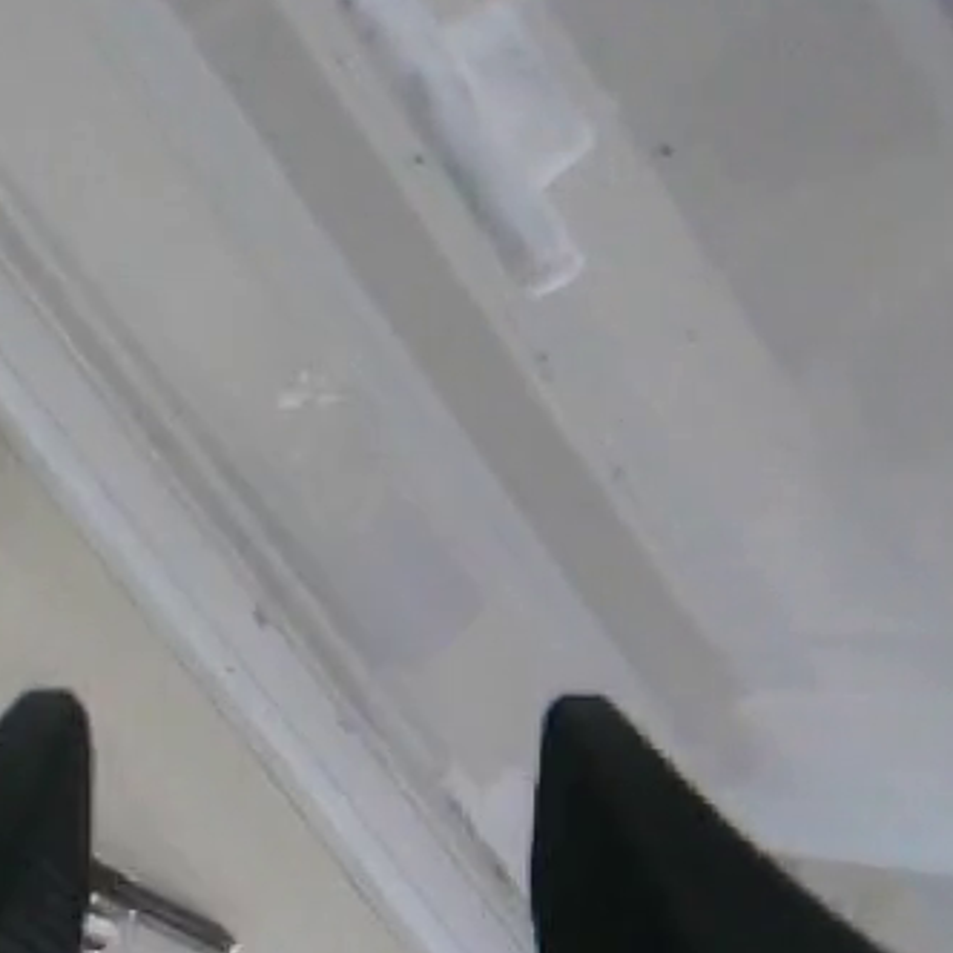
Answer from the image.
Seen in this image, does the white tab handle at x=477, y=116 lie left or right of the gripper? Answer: right
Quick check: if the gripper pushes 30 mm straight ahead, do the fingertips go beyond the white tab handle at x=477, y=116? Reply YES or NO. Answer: YES
